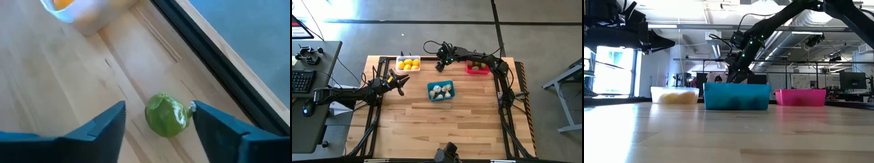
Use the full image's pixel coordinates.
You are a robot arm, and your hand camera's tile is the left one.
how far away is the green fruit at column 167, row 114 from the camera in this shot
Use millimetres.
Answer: It's about 147 mm away.
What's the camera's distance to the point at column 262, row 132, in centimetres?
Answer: About 6.2 cm from the camera.
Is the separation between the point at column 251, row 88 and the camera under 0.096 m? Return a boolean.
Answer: false
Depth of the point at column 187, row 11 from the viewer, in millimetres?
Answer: Around 192 mm.
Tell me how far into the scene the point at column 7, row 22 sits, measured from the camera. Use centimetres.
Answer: 24.2 cm or so.
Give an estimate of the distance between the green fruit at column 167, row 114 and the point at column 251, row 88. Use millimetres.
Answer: Roughly 102 mm.
